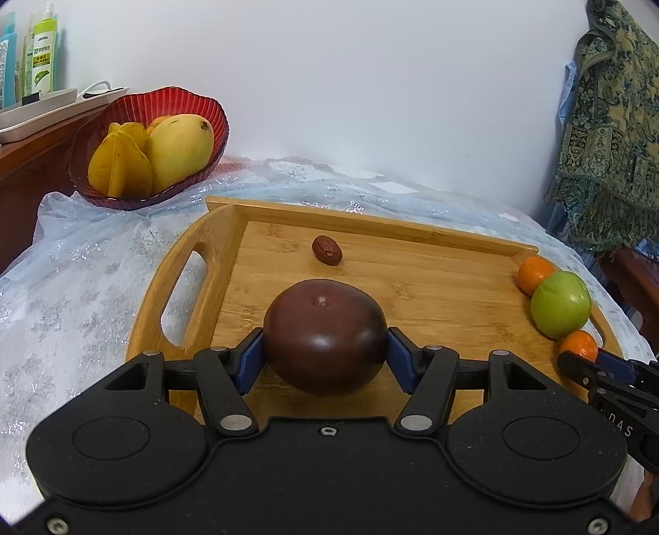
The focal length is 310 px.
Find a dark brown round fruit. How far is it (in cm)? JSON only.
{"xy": [323, 333], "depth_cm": 12.4}
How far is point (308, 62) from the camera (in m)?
0.464
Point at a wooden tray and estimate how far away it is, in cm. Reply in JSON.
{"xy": [432, 247], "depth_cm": 30.2}
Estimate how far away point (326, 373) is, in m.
0.121
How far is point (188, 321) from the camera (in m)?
0.174
